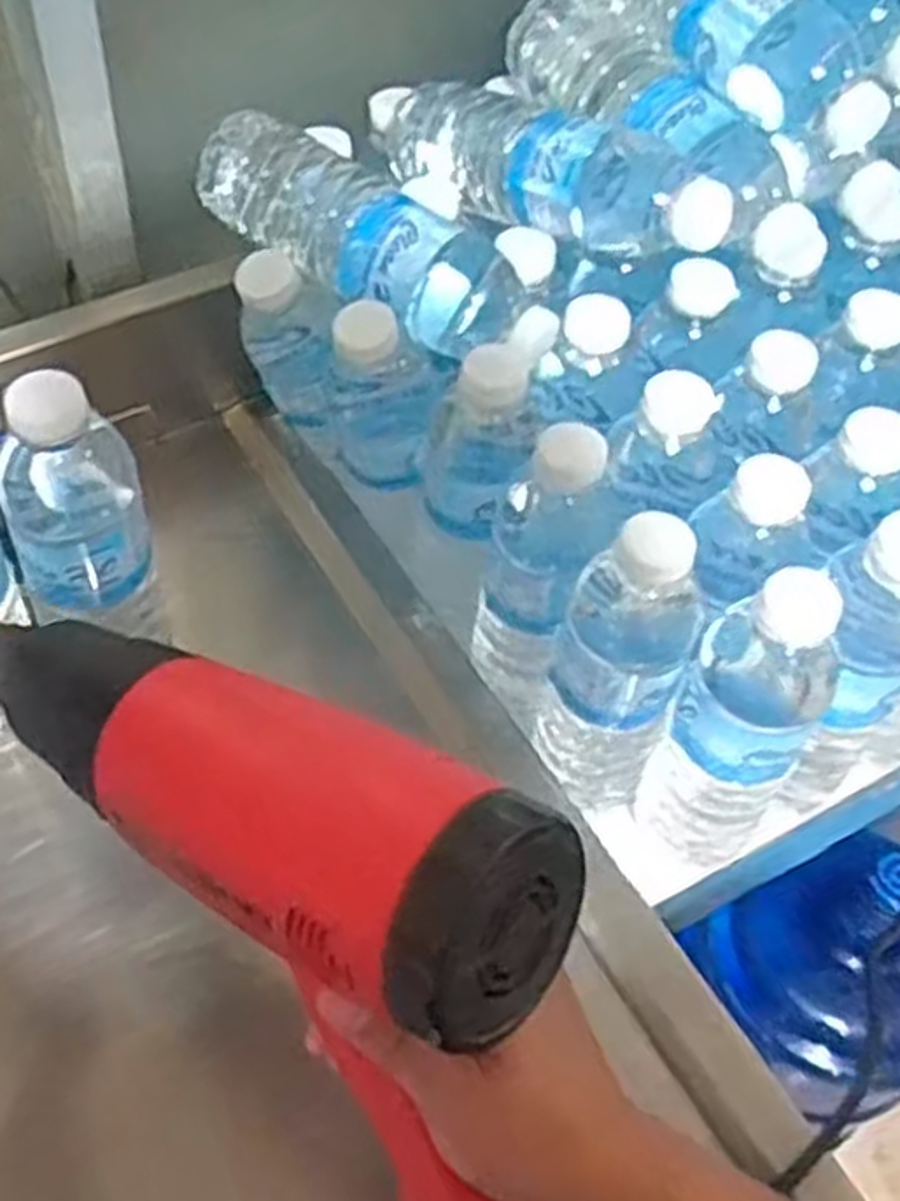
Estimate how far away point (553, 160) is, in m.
0.58
